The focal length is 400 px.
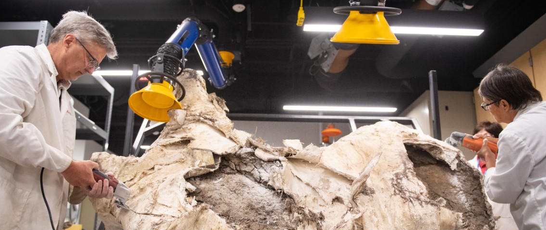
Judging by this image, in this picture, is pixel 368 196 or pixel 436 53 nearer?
pixel 368 196

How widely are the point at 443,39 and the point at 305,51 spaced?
220 cm

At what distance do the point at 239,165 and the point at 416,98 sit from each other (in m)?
6.19

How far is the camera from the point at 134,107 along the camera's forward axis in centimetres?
237

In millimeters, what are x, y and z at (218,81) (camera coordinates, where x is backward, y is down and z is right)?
(-3658, -304, -496)

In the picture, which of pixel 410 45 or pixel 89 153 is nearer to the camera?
pixel 410 45

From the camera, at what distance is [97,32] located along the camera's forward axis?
2038 millimetres

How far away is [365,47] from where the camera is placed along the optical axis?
6.88 meters

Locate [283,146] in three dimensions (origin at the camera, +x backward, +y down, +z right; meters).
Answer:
(-2.34, 0.19, 0.06)

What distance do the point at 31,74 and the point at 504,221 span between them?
285 cm

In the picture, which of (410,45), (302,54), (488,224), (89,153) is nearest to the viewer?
(488,224)

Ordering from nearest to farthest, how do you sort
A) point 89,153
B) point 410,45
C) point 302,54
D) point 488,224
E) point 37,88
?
point 37,88 → point 488,224 → point 410,45 → point 302,54 → point 89,153

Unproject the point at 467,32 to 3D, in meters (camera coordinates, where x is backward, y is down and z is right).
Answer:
(-4.82, -0.98, 2.31)

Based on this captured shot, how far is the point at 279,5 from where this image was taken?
5.54 meters

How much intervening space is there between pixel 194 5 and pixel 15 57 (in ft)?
12.3

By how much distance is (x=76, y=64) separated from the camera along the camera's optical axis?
2005 mm

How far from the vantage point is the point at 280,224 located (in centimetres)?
182

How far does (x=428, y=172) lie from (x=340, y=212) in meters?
0.81

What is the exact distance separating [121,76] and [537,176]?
730cm

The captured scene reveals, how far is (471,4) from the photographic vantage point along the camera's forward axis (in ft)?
15.6

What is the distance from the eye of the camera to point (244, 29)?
6104 mm

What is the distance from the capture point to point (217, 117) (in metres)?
2.63

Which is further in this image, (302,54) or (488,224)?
(302,54)
